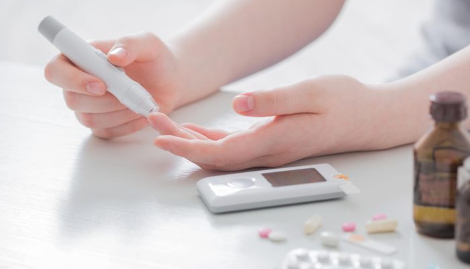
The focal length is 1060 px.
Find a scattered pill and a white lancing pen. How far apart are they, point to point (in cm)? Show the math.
Scattered pill: at (381, 226), depth ≈ 64.7 cm
White lancing pen: at (98, 66), depth ≈ 81.0 cm
Offset across the image ≈ 22.2 cm
Depth offset = 81.0 − 64.7 = 16.3 cm
Total distance = √(offset across the image² + depth offset²) = √(22.2² + 16.3²) = 27.5 cm
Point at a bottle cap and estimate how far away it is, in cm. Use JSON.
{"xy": [448, 107], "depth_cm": 60.5}
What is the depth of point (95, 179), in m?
0.751
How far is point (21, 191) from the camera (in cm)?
73.2
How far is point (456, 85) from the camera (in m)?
0.790
